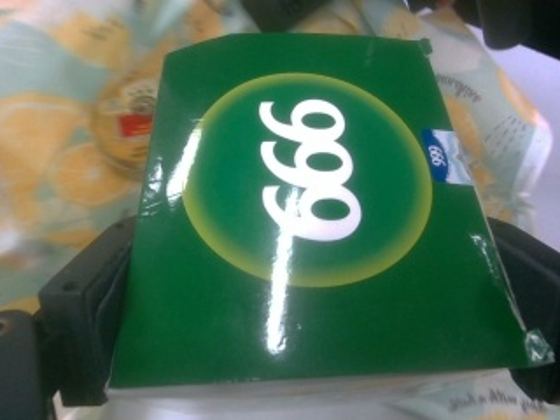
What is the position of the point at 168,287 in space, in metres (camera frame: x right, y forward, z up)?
(-0.019, 0.065, -0.013)

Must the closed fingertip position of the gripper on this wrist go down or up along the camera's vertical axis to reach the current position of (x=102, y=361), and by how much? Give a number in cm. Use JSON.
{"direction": "down", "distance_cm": 1.7}

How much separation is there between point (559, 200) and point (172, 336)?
32.5 cm

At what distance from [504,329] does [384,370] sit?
23 millimetres

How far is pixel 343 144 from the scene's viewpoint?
77 millimetres

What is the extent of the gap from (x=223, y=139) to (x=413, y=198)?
39 mm

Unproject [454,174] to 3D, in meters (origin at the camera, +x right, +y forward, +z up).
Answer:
(0.035, 0.078, 0.007)

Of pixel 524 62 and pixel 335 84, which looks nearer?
pixel 335 84

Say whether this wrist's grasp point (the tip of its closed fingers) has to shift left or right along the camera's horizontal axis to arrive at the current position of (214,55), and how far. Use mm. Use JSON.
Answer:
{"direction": "left", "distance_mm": 21}

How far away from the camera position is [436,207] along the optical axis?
0.241 ft

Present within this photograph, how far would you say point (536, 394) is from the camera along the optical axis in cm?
6.9

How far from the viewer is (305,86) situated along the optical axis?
82mm

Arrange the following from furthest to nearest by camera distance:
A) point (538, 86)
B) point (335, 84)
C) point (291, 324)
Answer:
point (538, 86), point (335, 84), point (291, 324)

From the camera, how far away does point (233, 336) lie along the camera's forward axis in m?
0.061

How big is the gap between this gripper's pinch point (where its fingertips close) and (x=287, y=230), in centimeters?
4.5

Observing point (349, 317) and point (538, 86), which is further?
point (538, 86)

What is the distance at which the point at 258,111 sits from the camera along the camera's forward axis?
7.9cm

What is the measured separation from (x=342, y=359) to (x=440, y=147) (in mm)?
48

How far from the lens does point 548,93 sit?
0.349 meters

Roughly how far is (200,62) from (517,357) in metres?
0.084

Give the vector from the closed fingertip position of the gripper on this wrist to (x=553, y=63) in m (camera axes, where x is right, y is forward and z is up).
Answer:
(0.258, 0.258, 0.149)

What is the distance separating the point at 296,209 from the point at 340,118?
0.075ft

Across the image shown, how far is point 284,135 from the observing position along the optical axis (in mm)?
77

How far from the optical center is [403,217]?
0.072m

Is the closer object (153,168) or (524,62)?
(153,168)

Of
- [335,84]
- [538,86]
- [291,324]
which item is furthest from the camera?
[538,86]

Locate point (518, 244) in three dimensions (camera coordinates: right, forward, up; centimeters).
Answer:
(4.7, 7.6, -0.7)
